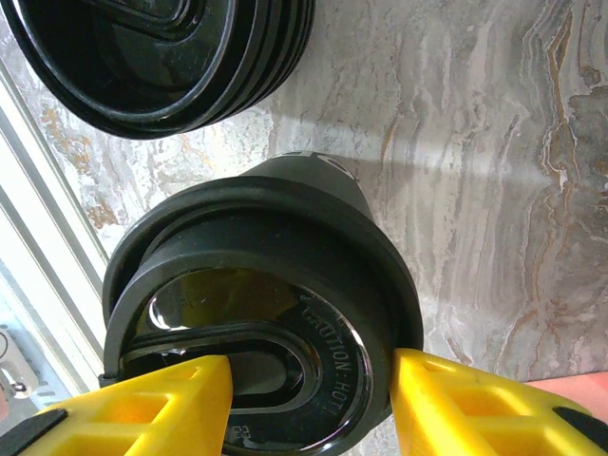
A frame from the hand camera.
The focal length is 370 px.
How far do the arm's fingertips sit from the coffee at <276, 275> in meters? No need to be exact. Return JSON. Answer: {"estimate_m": 0.03}
